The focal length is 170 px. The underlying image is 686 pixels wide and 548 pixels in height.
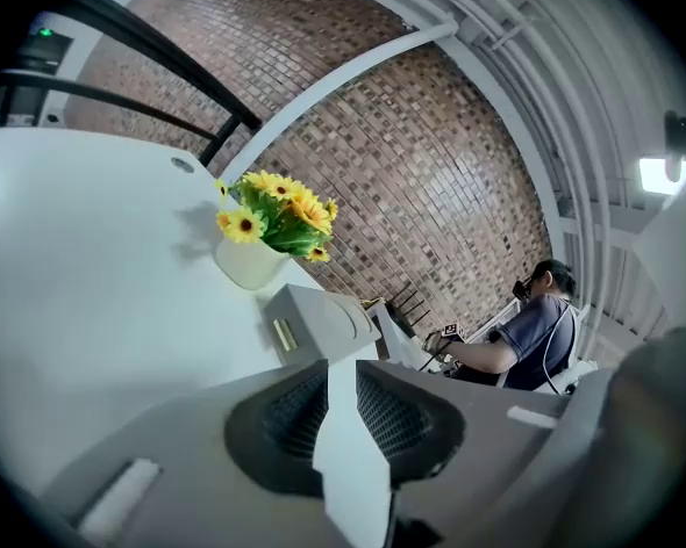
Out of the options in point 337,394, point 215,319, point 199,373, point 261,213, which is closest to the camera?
point 199,373

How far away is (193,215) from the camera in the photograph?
0.798 ft

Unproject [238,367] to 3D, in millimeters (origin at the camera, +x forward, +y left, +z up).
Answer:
(161, 113, -101)

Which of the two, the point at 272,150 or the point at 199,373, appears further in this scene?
the point at 272,150

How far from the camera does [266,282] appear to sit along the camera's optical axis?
26.7cm

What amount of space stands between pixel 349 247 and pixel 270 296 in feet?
2.862

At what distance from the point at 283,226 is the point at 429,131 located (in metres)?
1.222

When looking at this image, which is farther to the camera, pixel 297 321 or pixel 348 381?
pixel 348 381

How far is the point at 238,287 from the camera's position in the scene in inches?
9.37

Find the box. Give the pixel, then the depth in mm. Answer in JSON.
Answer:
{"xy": [322, 317], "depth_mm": 244}

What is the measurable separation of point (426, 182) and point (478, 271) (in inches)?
31.18

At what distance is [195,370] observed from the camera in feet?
0.399

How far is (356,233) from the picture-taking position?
108.6 centimetres

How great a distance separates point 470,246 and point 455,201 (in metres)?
0.353

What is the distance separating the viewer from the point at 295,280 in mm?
401

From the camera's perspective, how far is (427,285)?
47.36 inches

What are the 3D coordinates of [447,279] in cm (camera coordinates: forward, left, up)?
(118.9, -77.3, -3.7)

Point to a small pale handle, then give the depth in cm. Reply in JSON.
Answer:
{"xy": [283, 333], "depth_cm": 20.9}

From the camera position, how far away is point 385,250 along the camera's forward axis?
3.675 ft

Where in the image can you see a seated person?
[521,331]
